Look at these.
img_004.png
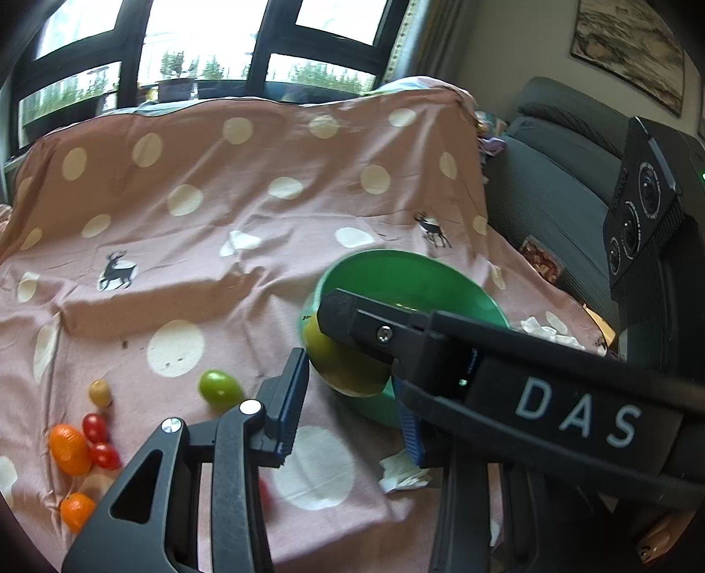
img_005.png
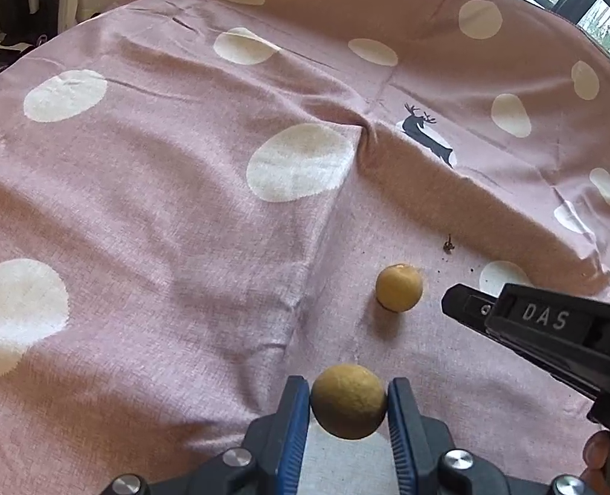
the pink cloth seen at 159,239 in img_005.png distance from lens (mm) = 187
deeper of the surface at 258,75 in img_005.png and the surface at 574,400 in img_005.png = surface at 258,75 in img_005.png
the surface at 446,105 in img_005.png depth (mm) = 398
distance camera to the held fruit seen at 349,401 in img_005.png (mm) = 109
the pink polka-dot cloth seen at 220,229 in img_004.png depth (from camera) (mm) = 404
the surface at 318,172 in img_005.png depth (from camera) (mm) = 216
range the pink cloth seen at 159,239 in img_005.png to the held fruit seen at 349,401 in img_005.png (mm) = 132
